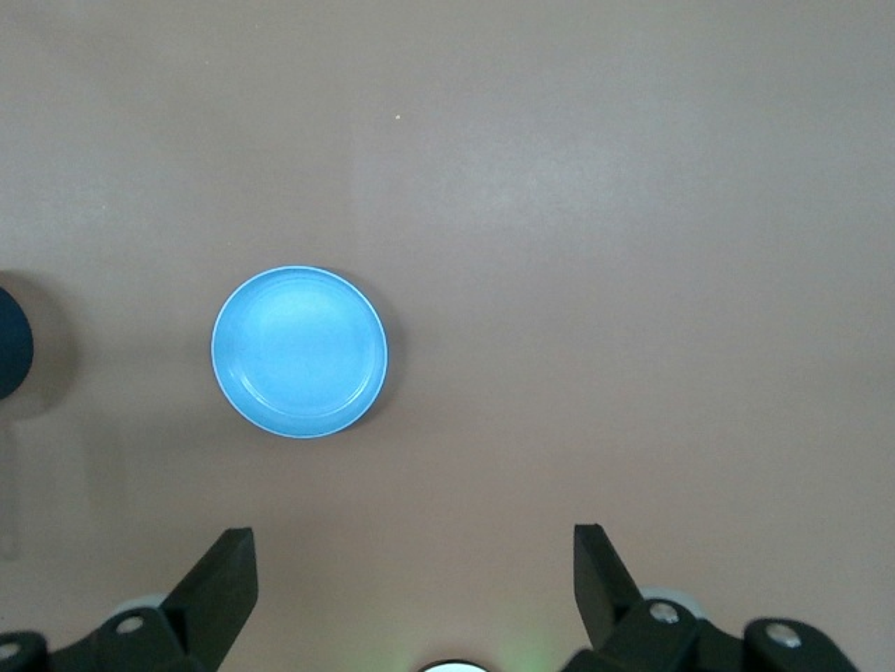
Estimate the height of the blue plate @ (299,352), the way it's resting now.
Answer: I'd say 2.4 centimetres.
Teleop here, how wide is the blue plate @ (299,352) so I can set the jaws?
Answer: I'd say 19.7 centimetres.
